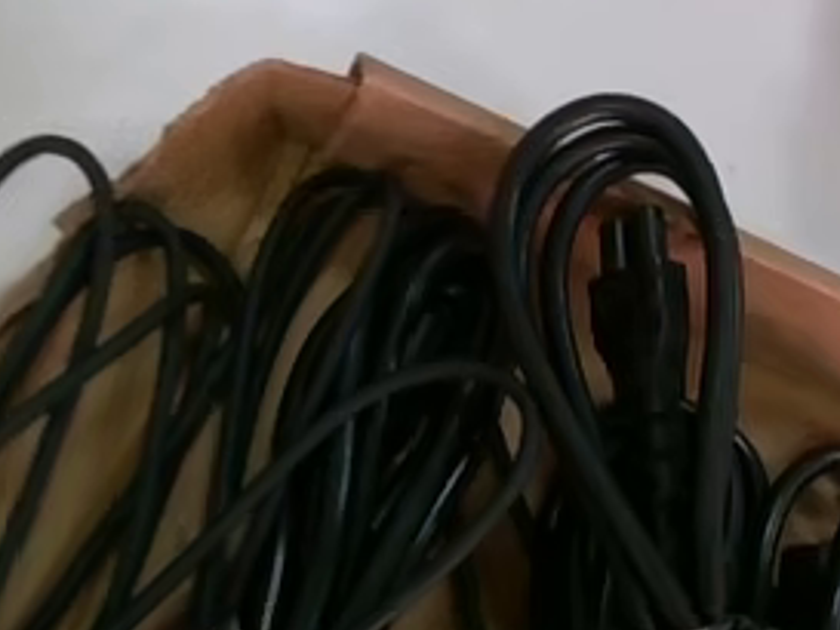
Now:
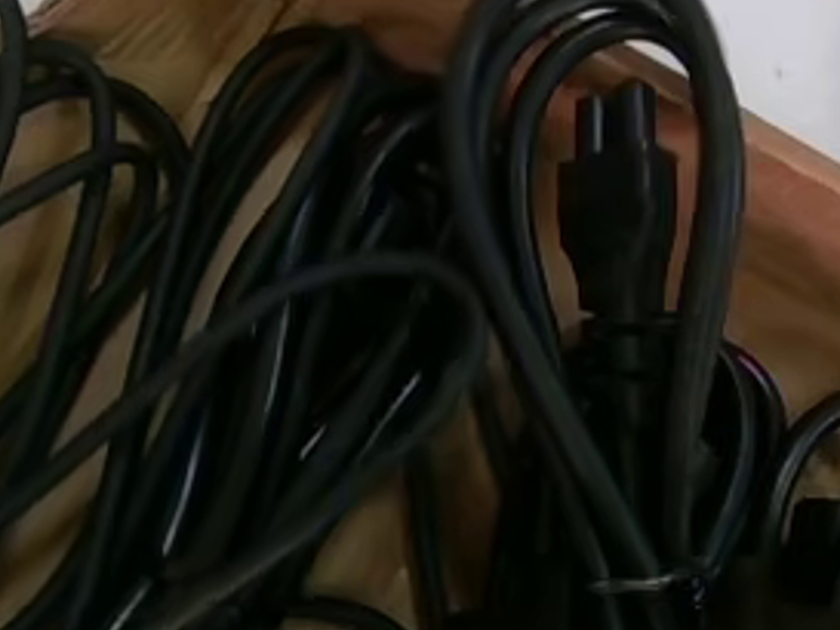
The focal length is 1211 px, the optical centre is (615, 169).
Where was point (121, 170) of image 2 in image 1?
[193, 308]
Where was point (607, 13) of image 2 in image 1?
[618, 154]
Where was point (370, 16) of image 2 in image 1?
[393, 159]
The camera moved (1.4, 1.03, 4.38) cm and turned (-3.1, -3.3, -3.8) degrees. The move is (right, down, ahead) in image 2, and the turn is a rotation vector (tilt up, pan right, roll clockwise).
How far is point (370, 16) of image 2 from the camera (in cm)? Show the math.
In image 1: (393, 159)
Lens distortion: small
With the camera's turn undone = (393, 159) rotated by (3.1, 3.3, 3.8) degrees = (467, 81)
Shift in x = 467 − 370 = 97 px
Pixels from centre = 467 − 615 = -148 px
Depth = (focal length × move right − pixels from centre × move ahead) ÷ shift = (1211 × 1.4 − (-148) × 4.38) ÷ 97 = (1695.4 − (-648.24)) ÷ 97 = 2343.64 ÷ 97 = 24.2 cm
